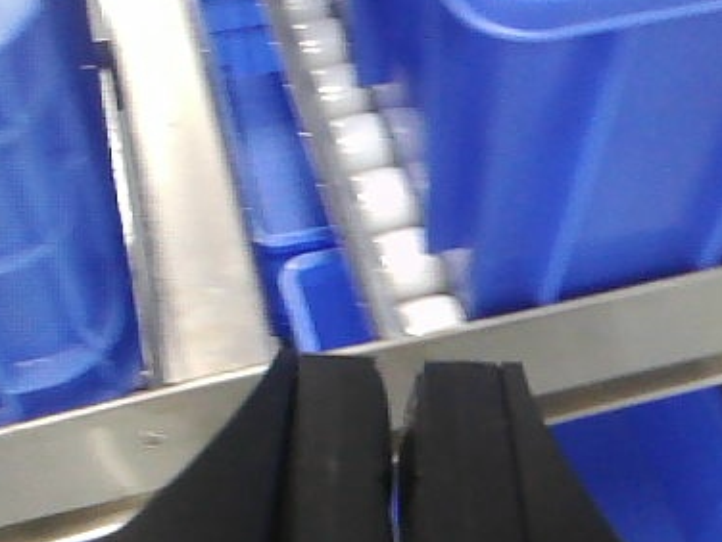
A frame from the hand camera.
Input: Between the spot at <73, 385> and the spot at <394, 210>, which is at greater depth? Reply in plain English.
Output: It would be the spot at <394, 210>.
Input: From where this photo was taken, how far away is the spot at <433, 325> in millimetres? Reply in plain English.
Output: About 372 millimeters.
Input: How far does the camera sit from the spot at <717, 162> in millimetres? Reply in plain English.
Output: It's roughly 313 millimeters from the lens.
